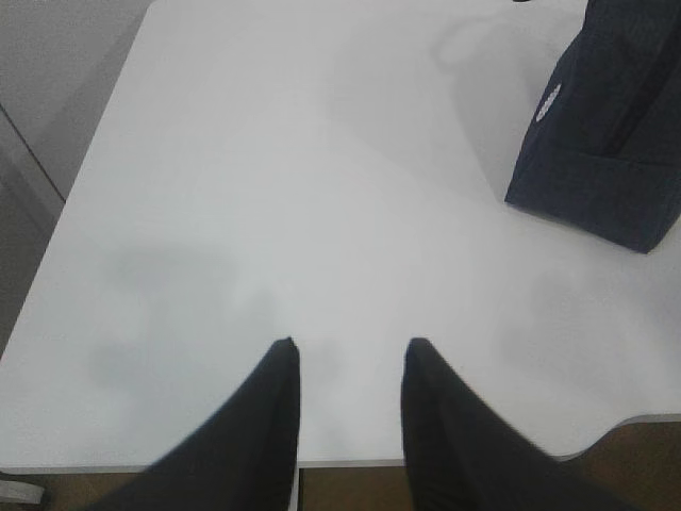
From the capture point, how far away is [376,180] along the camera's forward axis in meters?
0.37

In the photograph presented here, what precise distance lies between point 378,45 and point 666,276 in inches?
11.57

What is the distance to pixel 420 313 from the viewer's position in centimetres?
30.7

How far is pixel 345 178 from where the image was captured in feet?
1.22

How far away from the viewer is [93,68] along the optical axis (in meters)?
0.55

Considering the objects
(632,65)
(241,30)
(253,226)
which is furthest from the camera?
(241,30)

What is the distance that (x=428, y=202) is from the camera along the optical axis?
0.36 m

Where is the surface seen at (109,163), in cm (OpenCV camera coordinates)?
(-17.0, -5.5, 38.8)

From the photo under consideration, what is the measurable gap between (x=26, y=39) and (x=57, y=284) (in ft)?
1.02

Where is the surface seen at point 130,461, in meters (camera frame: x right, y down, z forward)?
(-0.105, 0.111, 0.263)

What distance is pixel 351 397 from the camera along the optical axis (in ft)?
0.91

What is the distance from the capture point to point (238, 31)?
1.586 feet

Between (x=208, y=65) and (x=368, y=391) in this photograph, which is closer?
(x=368, y=391)

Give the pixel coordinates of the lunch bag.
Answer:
(607, 128)

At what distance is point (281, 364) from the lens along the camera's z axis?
102 mm

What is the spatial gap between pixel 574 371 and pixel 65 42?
534mm

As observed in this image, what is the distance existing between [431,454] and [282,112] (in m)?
0.36

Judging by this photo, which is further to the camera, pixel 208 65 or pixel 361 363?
pixel 208 65
